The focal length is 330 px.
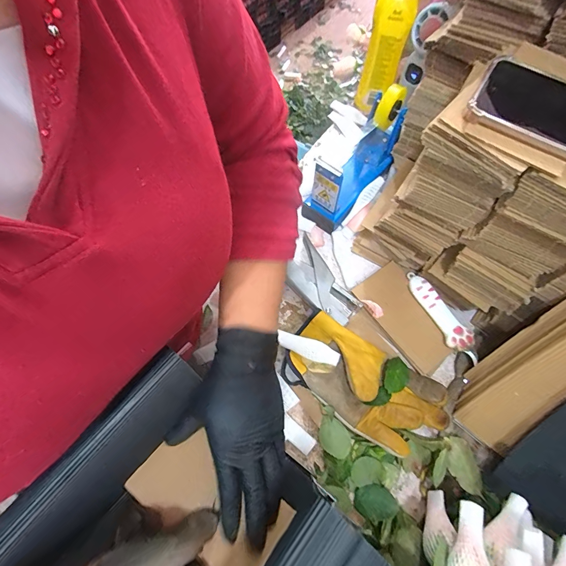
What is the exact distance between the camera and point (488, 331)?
445 millimetres

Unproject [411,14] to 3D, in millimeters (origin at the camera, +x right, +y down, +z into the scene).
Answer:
(190, -398, 494)

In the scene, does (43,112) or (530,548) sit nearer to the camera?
(43,112)

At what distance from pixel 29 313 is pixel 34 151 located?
0.233 ft

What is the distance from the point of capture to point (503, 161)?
0.270m

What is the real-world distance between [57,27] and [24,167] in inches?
2.26

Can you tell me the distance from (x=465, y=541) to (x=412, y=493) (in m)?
0.088

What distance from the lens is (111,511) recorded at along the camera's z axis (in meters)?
0.292

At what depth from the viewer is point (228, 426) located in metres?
0.290

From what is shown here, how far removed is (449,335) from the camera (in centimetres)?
42.1

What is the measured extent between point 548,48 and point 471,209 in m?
0.165

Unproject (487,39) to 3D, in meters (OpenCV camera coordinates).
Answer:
(0.217, -0.259, 0.354)

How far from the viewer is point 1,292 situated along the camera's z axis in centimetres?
13.8

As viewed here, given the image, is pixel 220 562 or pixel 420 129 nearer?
pixel 220 562

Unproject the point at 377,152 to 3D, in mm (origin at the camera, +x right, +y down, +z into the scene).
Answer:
(154, -213, 545)

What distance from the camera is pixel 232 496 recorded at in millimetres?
288

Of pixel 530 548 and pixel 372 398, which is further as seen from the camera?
pixel 372 398

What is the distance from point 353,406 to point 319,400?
0.041m

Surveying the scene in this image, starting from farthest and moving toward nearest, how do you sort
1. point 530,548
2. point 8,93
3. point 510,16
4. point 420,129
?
point 420,129
point 510,16
point 530,548
point 8,93

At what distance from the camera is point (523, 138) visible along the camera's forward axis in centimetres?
26.7

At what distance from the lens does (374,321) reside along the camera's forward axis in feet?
1.498

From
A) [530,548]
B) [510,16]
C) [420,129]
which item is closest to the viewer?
[530,548]

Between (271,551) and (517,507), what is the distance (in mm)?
230
